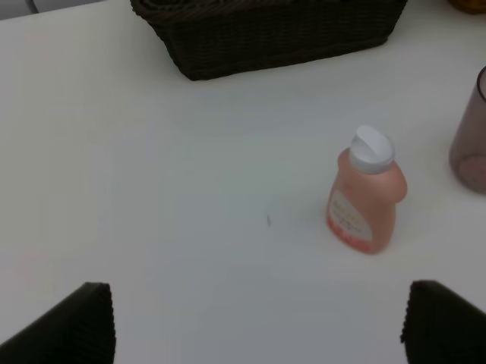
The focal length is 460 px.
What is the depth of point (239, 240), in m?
0.383
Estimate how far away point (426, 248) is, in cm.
37.1
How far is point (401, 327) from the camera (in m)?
0.336
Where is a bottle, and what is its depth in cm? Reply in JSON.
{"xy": [365, 199], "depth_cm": 31.7}
